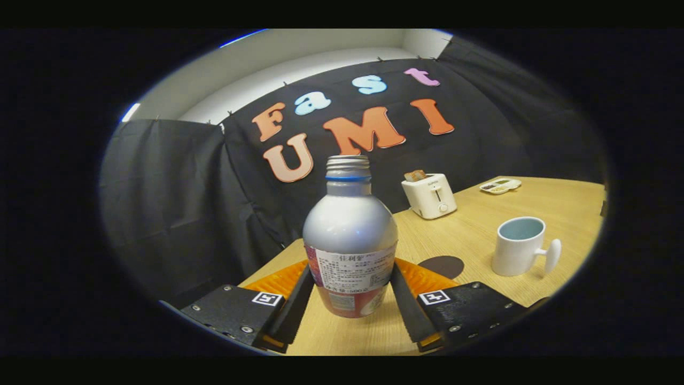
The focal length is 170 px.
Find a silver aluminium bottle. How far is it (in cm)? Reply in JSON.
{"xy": [350, 225], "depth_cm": 9.6}
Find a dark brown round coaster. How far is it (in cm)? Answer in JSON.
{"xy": [447, 265], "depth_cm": 24.7}
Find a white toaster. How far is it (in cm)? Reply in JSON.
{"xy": [428, 191], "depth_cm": 46.0}
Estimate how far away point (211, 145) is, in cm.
77.5
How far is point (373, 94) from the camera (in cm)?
68.9
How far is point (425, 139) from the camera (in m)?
0.691
